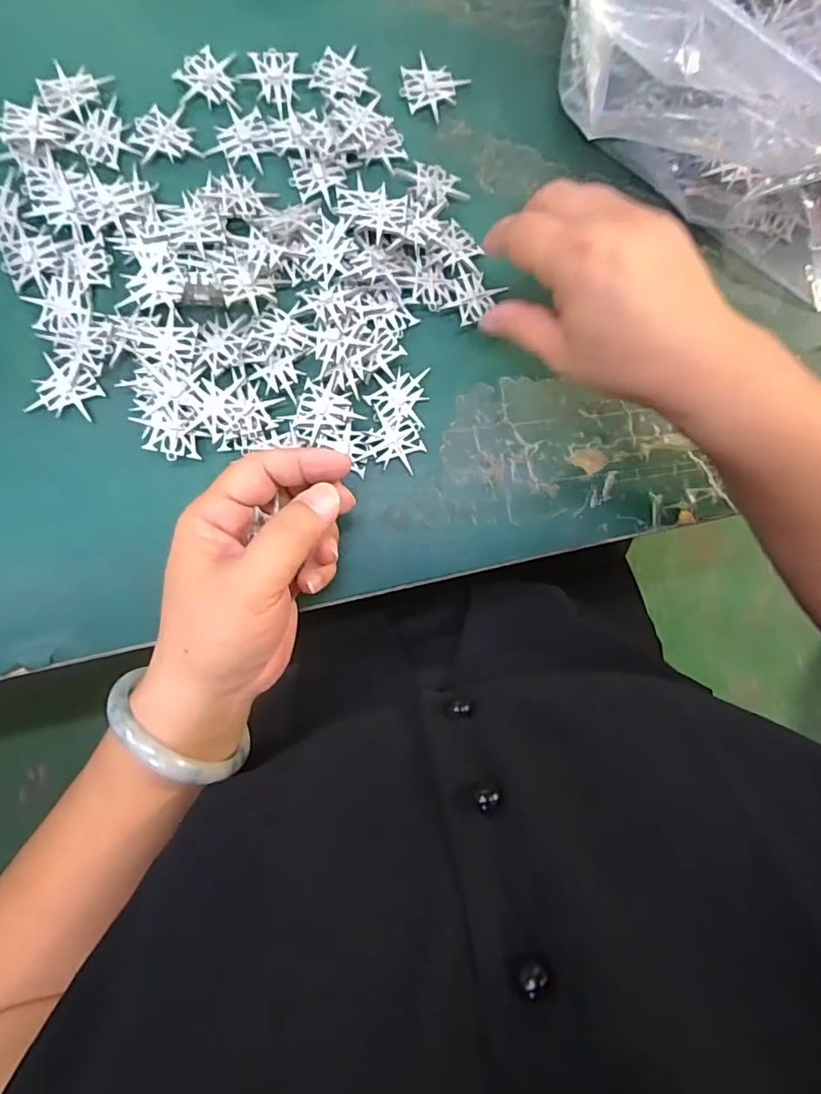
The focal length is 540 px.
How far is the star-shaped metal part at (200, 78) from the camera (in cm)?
30.3
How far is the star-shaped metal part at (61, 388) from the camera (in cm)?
28.8
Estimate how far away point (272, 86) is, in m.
0.304
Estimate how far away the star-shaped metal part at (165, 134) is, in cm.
29.8
